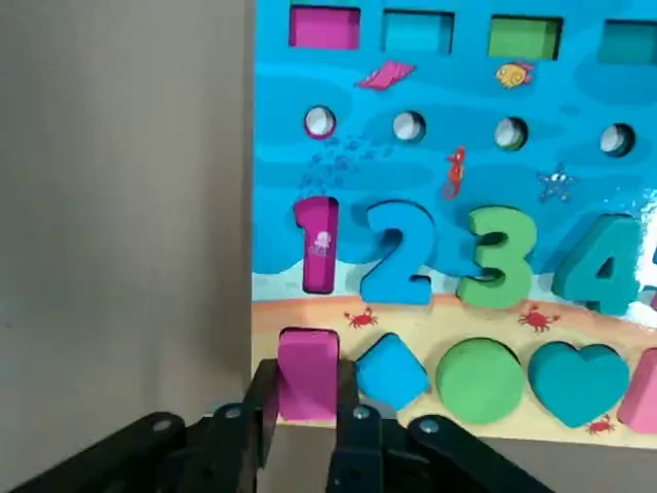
Q1. i need the depth for the blue diamond at <390, 371>
A1. It's 169 millimetres away.

Q2. closer one? the surface at <51, 312> / the surface at <584, 44>
A2. Should be the surface at <584, 44>.

Q3. For the surface at <498, 99> and the surface at <540, 426>, which is farther from the camera?
A3. The more distant is the surface at <540, 426>.

Q4. What depth does the camera see the surface at <283, 186> at?
A4. Its depth is about 161 millimetres.

Q5. What depth does the camera see the surface at <547, 254> at?
A5. Its depth is about 163 millimetres.

Q6. Tell me the distance from the camera to the surface at <534, 338>.
A6. It's 170 millimetres away.

Q7. How far would I have to move to get from the surface at <283, 186> to the surface at <540, 426> in a straight line?
A7. Roughly 155 millimetres.

